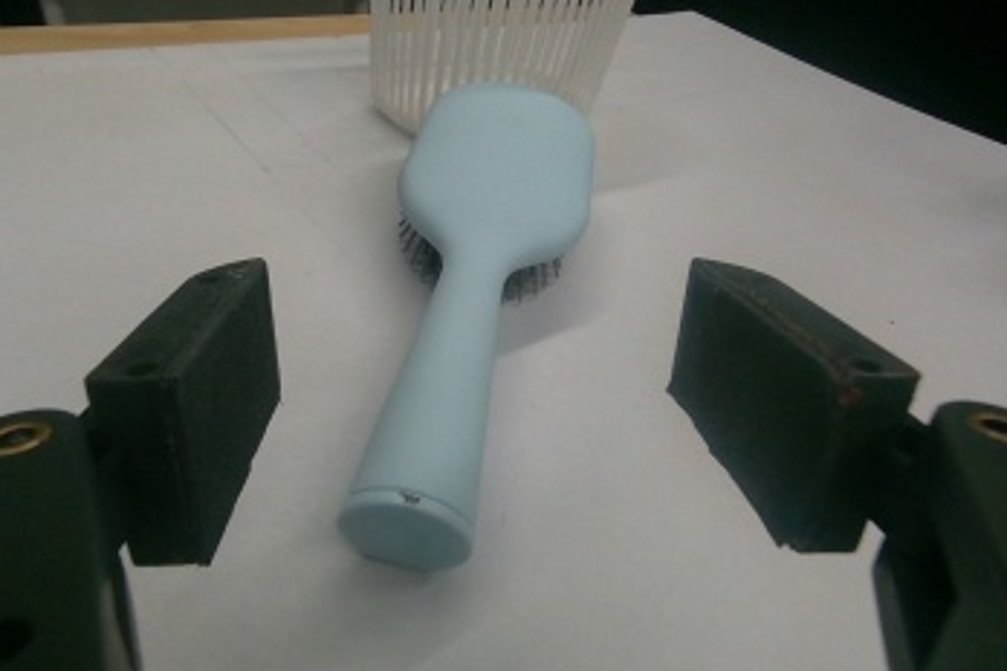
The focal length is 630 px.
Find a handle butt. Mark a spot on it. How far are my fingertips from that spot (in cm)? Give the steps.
Where the fingertips would meet: at (476, 317), depth ≈ 10.8 cm
Handle butt: at (406, 524), depth ≈ 13.5 cm
Ahead = object depth − fingertip depth = 13.5 − 10.8 = 2.7 cm
Right of the fingertips ≈ -1.4 cm
Down from the fingertips ≈ 4.3 cm
Straight-line distance = √(ahead² + right² + down²) = √(2.7² + (-1.4)² + 4.3²) = 5.3 cm
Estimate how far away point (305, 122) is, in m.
0.319
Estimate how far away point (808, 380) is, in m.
0.078
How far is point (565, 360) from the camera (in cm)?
21.8
